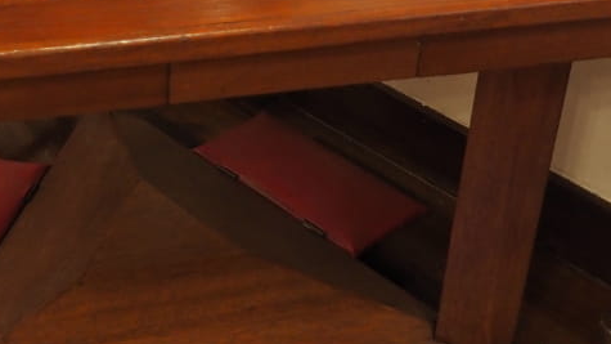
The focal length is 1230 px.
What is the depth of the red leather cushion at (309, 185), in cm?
186.3
